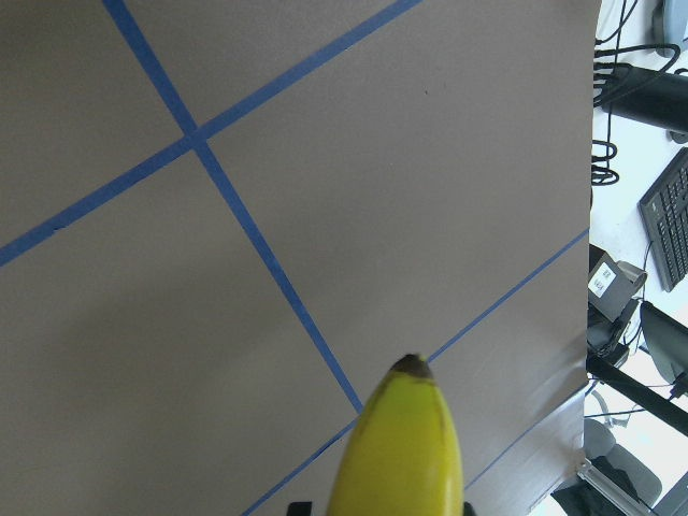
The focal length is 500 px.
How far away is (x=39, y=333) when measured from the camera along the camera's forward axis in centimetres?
33.4

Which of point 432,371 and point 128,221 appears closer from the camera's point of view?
point 128,221

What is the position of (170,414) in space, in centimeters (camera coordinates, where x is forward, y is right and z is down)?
(43.1, -15.0, 13.3)

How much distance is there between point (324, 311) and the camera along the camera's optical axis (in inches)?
18.70

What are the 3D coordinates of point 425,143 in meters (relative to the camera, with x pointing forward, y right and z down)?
(0.446, 0.073, -0.104)

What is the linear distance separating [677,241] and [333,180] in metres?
1.087

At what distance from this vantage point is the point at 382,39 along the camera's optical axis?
37.4 cm

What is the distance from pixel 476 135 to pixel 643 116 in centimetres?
38.9

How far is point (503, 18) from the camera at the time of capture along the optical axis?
0.427 m

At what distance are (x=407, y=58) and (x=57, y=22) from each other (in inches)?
9.57

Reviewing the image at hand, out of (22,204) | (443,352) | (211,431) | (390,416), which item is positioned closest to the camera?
(390,416)

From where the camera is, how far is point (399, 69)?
1.291ft

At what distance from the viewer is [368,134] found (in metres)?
0.407

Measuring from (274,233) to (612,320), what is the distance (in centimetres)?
86.4

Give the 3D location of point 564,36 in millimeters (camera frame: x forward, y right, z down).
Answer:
(479, 213, -216)

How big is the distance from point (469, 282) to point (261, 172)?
0.313 meters

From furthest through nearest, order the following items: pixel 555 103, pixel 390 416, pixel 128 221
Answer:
pixel 555 103
pixel 128 221
pixel 390 416

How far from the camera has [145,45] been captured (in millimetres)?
290

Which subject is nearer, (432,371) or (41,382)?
(41,382)

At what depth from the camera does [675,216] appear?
1086 mm

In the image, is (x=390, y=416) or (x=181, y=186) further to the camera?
(x=181, y=186)

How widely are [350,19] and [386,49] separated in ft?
0.131

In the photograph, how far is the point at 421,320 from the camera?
1.873 ft
